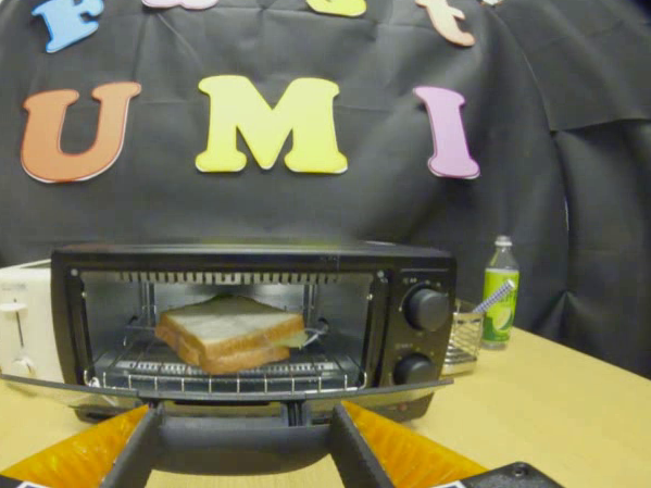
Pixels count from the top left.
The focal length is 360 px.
the depth at the point at (435, 343)? Measure in millimeters. Leave out the unit.
276
Could you work out the distance between the point at (382, 92) and the green bottle at pixel (501, 292)? Measure in millimeters. Leave out the unit.
669
Distance between the point at (435, 343) and the white toaster at pixel (21, 318) please
Measure in millimeters. Leave out the unit.
396
